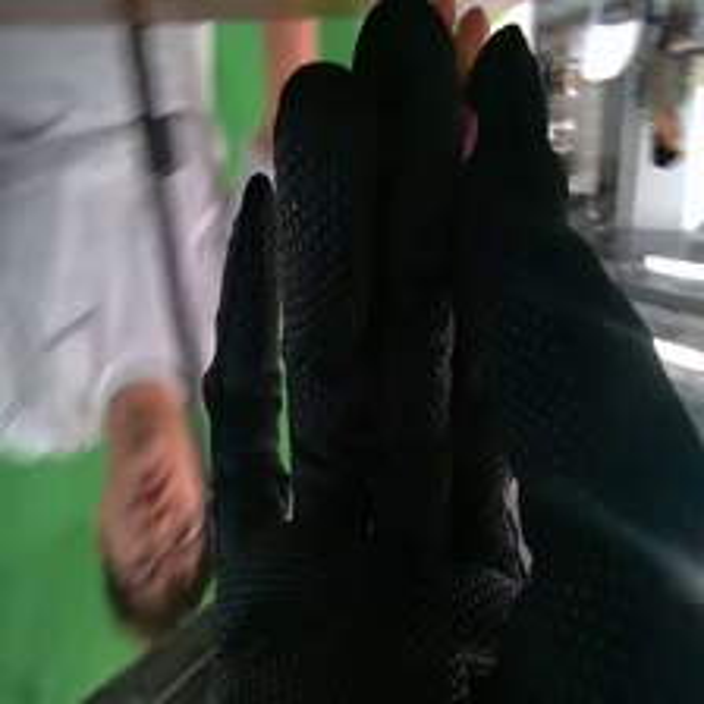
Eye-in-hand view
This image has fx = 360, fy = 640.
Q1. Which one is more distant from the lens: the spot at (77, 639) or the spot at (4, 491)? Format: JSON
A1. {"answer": "spot at (77, 639)"}

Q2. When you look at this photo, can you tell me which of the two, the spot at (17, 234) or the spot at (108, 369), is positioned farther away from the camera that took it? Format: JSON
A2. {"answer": "spot at (108, 369)"}

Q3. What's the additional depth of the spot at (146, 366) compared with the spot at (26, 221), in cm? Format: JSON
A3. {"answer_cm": 9.7}

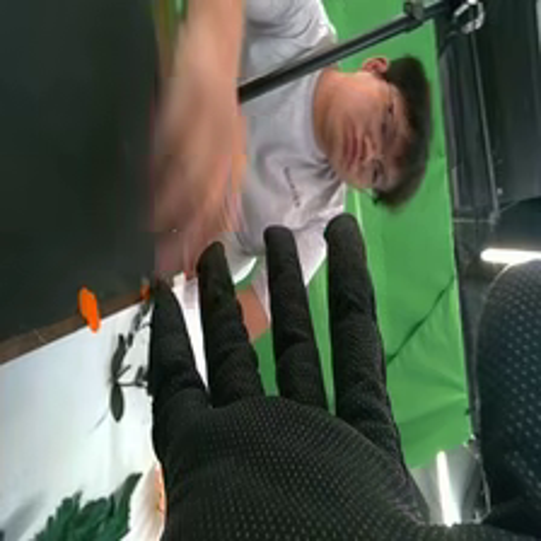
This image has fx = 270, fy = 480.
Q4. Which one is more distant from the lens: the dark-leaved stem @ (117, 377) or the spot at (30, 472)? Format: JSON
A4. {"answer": "dark-leaved stem @ (117, 377)"}

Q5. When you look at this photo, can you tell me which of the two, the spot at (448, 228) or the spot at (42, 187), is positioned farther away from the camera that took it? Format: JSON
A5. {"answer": "spot at (448, 228)"}

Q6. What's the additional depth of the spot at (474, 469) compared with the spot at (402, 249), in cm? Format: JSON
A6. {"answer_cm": 104.5}

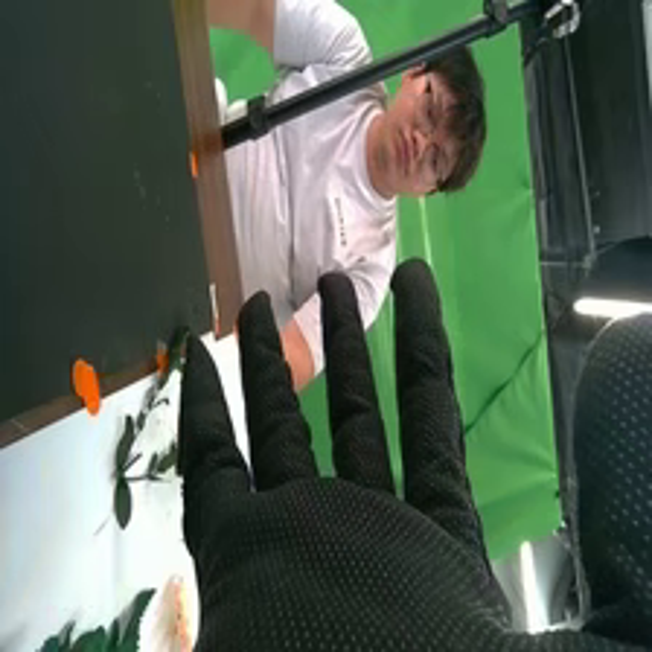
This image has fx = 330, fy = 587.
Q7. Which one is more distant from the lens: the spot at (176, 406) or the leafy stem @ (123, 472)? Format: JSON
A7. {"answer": "spot at (176, 406)"}

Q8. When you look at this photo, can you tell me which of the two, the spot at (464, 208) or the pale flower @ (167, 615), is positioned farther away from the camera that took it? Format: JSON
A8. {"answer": "spot at (464, 208)"}

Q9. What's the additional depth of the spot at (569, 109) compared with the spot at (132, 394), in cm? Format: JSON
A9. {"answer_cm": 217.2}

